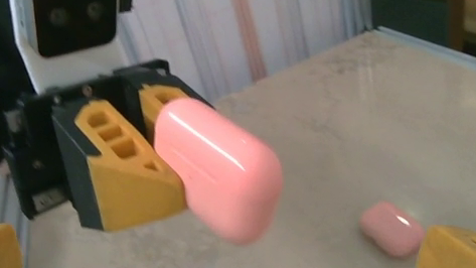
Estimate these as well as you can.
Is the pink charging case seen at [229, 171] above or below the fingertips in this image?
Above.
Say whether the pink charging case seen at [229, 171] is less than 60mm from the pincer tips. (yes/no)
Yes.
